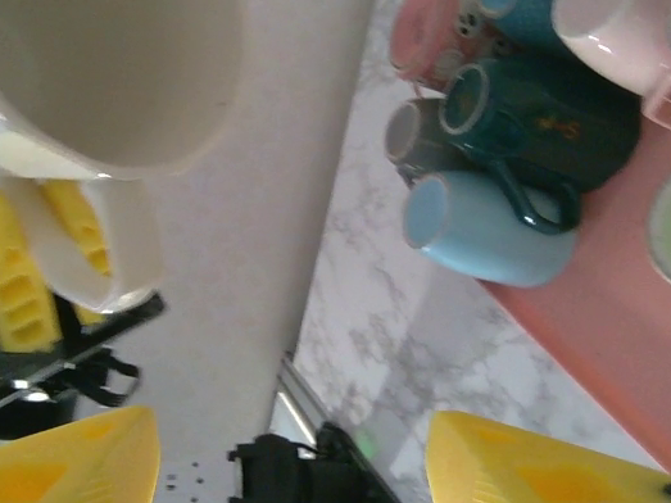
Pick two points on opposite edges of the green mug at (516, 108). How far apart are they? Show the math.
Real size ≈ 12.7 cm
Opposite edges: (463, 67), (607, 180)
Apparent size = √((607 - 463)² + (180 - 67)²) = 183 px
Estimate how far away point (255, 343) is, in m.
0.860
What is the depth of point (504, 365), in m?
0.409
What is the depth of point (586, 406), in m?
0.336
